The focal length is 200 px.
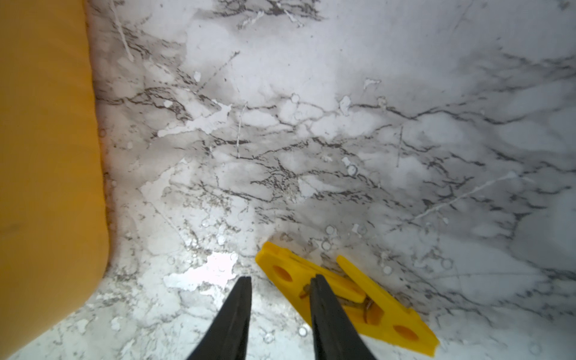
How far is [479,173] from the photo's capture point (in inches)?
3.90

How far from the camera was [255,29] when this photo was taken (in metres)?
0.113

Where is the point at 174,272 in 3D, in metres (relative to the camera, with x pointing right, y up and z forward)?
(-0.064, -0.055, 0.121)

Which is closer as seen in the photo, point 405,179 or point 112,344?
point 405,179

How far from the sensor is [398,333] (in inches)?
3.69

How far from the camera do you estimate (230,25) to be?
11.5cm

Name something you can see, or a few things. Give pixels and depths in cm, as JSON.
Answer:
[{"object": "box", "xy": [47, 156], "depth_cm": 9.1}]

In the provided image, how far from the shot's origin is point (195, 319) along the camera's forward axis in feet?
0.393

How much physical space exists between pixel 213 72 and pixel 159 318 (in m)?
0.141

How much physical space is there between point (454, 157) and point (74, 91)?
0.199 metres

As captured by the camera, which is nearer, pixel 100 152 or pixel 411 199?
pixel 411 199

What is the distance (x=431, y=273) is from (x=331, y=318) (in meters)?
0.068

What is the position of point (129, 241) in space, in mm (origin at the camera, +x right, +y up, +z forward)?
(-94, -38, 125)

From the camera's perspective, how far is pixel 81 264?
102 millimetres

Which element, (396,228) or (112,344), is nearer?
(396,228)

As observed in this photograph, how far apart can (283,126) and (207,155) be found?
47mm

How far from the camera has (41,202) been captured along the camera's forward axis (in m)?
0.086

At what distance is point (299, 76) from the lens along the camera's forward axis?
0.110 meters
